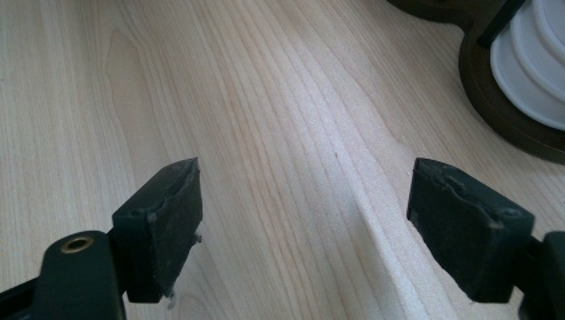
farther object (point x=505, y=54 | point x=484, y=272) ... Point x=505, y=54.
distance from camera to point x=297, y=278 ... 13.4 centimetres.
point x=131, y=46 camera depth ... 18.5 centimetres.
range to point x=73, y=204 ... 15.4 centimetres.
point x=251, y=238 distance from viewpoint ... 14.1 centimetres.
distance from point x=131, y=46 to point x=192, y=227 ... 15.4 centimetres.
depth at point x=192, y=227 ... 8.5 centimetres.
